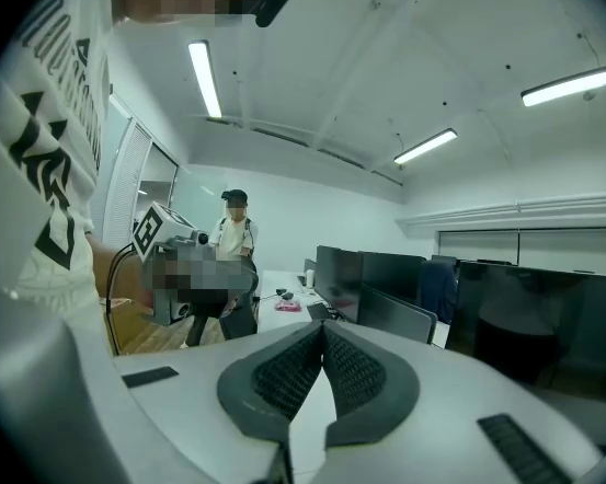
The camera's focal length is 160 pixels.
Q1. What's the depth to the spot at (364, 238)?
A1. 3.51 m

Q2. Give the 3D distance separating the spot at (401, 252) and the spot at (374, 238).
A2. 0.97 m

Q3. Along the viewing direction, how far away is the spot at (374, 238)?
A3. 3.58 m

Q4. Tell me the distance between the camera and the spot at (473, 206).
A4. 1.93 m

